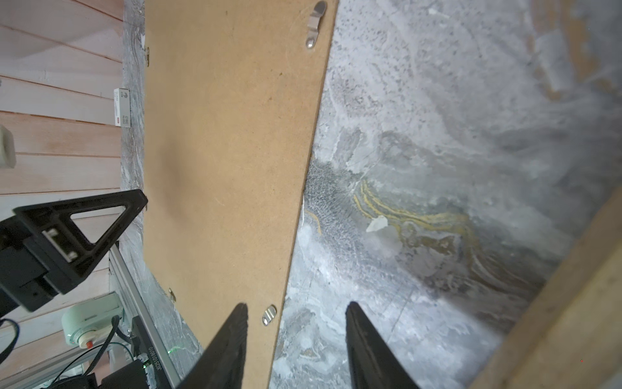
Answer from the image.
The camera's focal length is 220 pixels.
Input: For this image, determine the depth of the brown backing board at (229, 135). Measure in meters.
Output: 0.193
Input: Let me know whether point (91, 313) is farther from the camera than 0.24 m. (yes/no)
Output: yes
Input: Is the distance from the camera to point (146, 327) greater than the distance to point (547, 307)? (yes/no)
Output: yes
